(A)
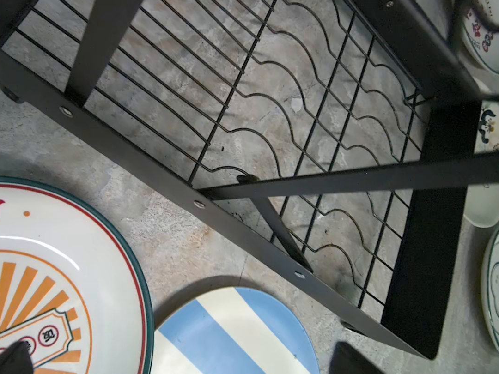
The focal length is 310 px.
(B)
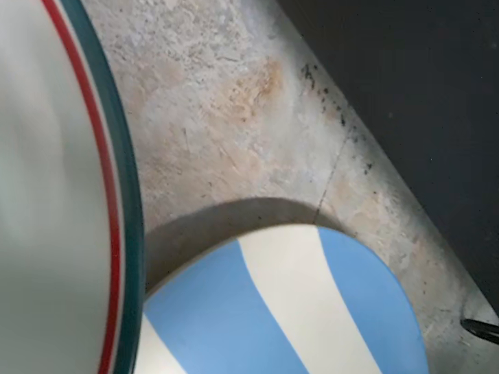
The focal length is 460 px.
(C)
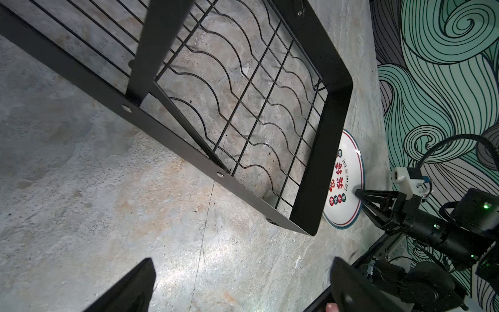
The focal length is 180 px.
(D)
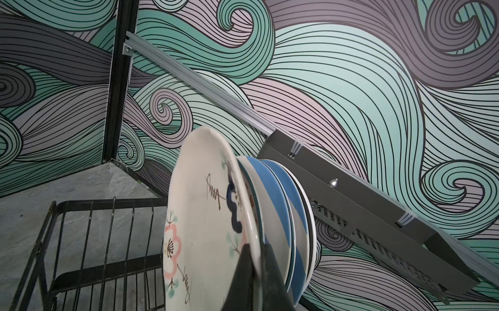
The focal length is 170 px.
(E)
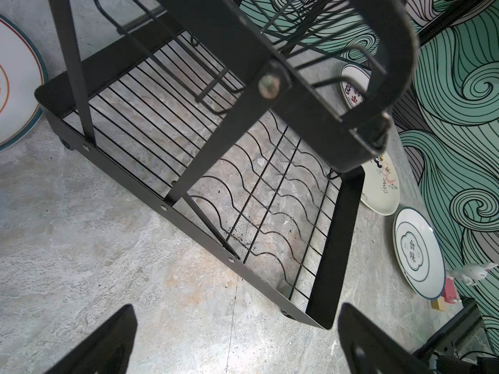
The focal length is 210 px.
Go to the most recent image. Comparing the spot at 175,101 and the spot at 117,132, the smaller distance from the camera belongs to the spot at 117,132.
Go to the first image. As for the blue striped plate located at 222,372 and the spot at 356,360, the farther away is the blue striped plate located at 222,372.
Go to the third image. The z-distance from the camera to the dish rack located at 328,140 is 31.6 centimeters.
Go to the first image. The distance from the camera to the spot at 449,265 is 35.3 centimeters.
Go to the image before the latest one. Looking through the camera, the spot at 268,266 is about 6.8 centimeters away.
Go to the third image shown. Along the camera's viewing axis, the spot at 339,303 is 8.6 centimeters out.
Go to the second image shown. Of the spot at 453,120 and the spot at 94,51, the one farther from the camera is the spot at 453,120.
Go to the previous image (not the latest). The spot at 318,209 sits 31.0 centimeters from the camera.
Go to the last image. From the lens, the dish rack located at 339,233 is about 36.2 centimeters away.
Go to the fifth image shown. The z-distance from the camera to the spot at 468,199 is 63.2 centimeters.
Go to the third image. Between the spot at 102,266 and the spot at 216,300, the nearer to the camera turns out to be the spot at 102,266.
